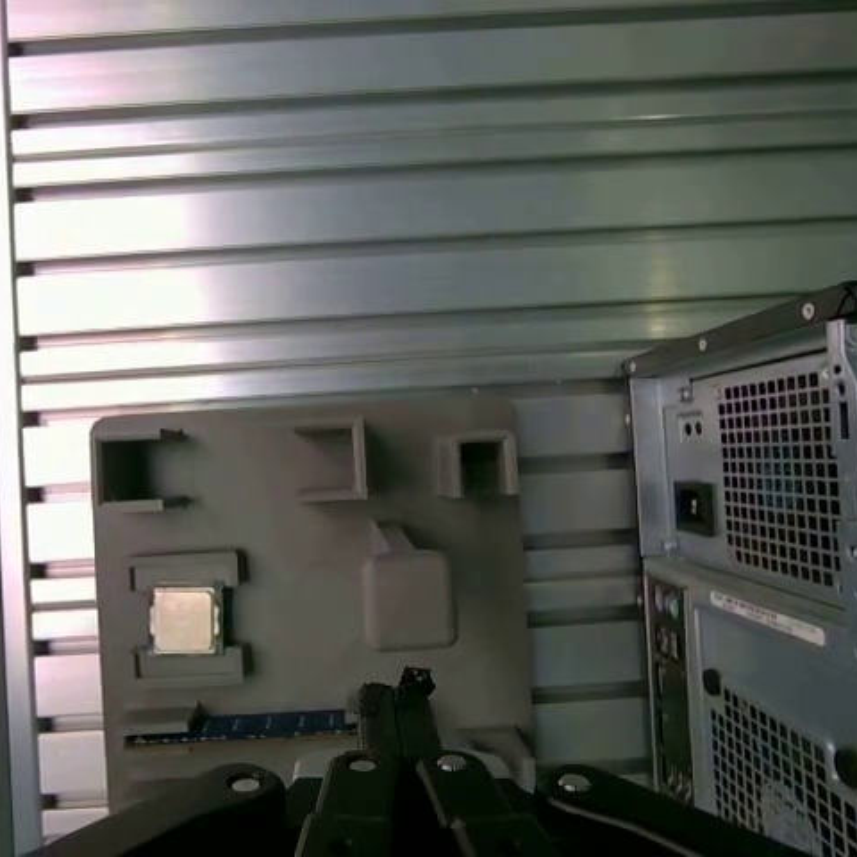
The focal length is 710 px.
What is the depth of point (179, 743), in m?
0.34
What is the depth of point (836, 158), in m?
0.38
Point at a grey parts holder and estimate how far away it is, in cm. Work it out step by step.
Pixel: (277, 590)
Edges: (99, 612), (522, 588)
Apparent span = sqrt((522 - 99)^2 + (612 - 588)^2) = 424 px
Actual span: about 21.7 cm
Depth = focal length * actual span / apparent span = 710 * 21.7 / 424 = 36.3 cm
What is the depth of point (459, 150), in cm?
37.7
